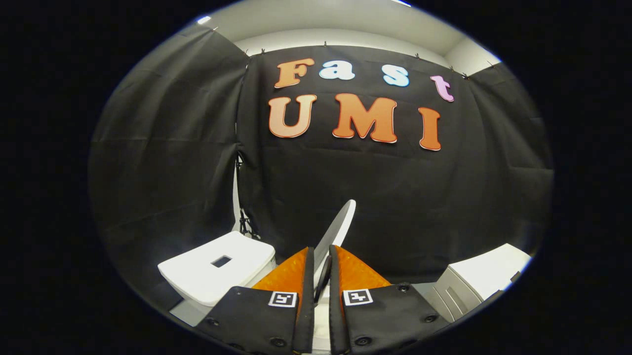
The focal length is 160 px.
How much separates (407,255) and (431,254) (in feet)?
0.76

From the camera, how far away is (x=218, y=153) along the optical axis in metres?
0.95

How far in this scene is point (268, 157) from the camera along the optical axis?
3.778ft

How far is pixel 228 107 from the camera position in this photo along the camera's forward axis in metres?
0.97

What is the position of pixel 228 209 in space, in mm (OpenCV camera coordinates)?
(-692, 222, 1062)

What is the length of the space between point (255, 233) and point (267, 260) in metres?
1.02

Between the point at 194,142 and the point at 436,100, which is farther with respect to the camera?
the point at 436,100

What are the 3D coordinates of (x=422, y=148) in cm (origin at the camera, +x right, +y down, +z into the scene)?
(67.4, -27.0, 90.0)

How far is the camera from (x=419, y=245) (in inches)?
38.79

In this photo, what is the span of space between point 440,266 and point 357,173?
1.24 meters

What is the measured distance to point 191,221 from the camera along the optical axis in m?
0.69

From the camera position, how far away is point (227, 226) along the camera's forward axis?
1036 mm

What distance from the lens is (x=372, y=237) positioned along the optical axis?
1.06m

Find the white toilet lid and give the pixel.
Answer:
(337, 226)

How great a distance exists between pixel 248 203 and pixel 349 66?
154.5 centimetres

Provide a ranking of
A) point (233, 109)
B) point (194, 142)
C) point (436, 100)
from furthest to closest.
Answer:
point (233, 109) → point (436, 100) → point (194, 142)

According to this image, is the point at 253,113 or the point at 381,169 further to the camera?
the point at 253,113

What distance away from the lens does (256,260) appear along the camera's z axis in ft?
1.35

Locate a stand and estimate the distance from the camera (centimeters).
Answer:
[242,217], 123.2 centimeters

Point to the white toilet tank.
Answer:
(217, 271)
